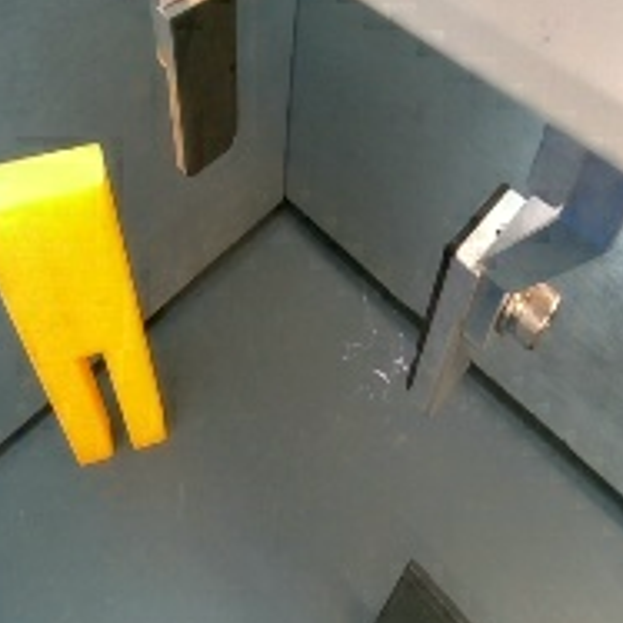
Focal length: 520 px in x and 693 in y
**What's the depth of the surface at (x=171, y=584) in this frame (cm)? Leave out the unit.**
27.1

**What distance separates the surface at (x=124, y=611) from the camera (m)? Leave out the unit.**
0.262

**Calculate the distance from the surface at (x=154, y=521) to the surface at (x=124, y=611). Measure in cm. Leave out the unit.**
4.0

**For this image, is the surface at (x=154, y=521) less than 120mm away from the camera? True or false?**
False

